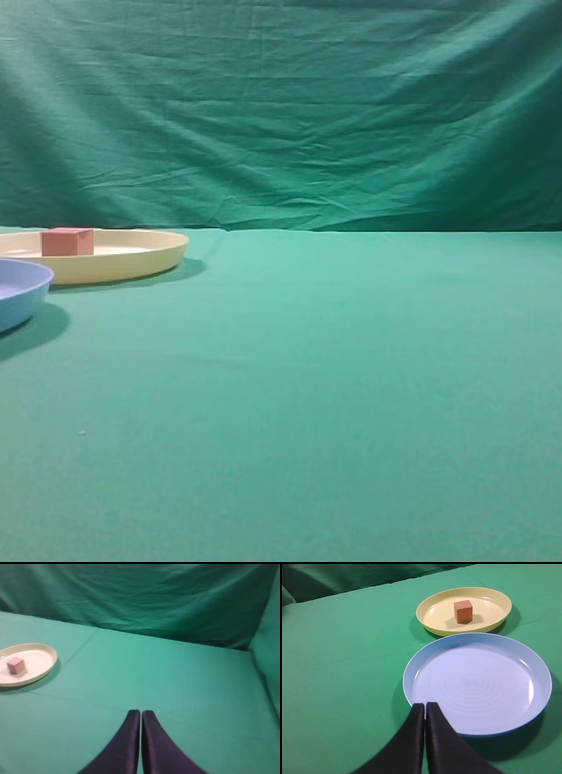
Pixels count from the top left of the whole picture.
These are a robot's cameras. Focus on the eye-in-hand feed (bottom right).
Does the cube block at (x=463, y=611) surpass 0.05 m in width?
No.
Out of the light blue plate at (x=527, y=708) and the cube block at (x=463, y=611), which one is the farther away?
cube block
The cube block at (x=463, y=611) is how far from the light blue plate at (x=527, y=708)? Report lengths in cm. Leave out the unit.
23.7
